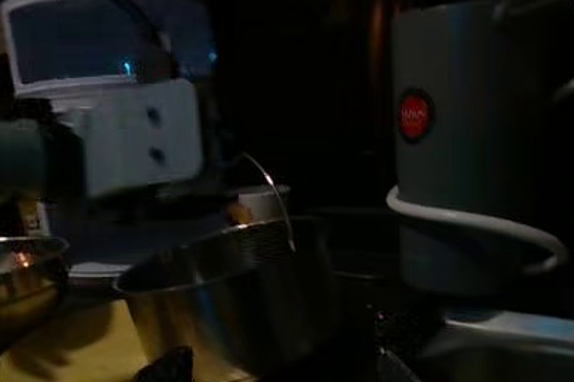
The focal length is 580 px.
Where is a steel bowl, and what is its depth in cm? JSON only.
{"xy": [253, 303], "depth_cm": 33.3}
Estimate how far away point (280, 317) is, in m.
0.341
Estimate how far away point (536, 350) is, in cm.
45.6
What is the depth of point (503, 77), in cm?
44.1
